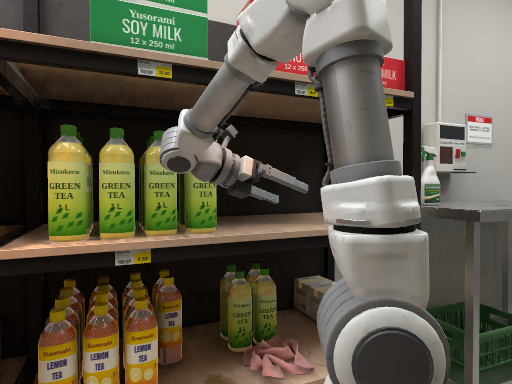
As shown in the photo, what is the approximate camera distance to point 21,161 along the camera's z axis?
1.042 metres

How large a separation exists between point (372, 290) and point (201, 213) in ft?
1.936

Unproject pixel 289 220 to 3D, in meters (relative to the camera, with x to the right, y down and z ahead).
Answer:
(0.118, 0.100, 1.152)

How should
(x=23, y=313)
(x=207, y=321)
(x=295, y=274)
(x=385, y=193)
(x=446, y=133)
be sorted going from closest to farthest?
(x=385, y=193)
(x=23, y=313)
(x=207, y=321)
(x=295, y=274)
(x=446, y=133)

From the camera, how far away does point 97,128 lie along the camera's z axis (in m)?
1.127

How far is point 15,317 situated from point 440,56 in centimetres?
222.7

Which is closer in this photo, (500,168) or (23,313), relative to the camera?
(23,313)

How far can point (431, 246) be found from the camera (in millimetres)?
1806

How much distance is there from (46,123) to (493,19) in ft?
7.990

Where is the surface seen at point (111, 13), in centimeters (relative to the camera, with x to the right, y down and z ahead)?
(-31.8, -39.3, 72.2)

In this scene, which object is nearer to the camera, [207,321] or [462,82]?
[207,321]

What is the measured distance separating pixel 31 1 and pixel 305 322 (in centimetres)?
145.5

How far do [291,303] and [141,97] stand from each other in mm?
1030

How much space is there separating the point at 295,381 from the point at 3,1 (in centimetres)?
143.3

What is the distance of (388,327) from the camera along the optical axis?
0.266 m

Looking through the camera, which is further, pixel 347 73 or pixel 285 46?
pixel 285 46

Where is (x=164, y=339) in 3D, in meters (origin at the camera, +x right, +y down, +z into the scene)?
(-0.276, 0.445, 0.989)

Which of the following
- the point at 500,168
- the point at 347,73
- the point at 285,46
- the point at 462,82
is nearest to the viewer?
the point at 347,73

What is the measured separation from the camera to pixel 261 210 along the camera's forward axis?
138.1 cm

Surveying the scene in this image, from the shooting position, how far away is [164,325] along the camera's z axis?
988mm

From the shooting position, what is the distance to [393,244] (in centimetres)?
27.6

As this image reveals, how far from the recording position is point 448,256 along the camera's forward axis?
1.857 m

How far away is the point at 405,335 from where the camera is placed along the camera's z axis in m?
0.264
